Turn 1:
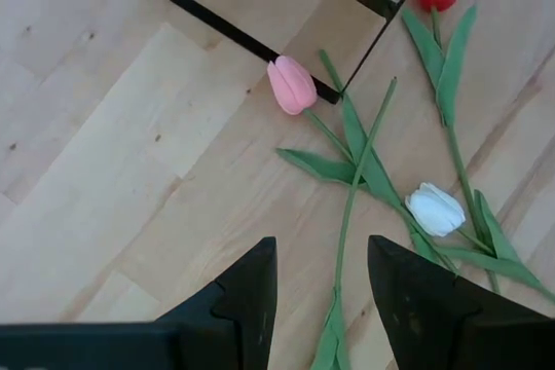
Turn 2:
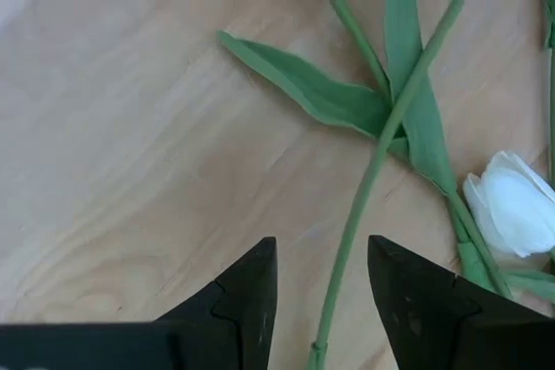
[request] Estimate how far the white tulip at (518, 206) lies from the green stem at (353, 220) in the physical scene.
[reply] Roughly 6.4 centimeters.
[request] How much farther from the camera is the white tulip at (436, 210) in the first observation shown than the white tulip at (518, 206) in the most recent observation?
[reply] 13.1 centimeters.
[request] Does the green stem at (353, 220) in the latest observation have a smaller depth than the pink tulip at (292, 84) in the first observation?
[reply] Yes.
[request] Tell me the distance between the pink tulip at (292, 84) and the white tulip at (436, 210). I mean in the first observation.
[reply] Roughly 14.9 centimeters.
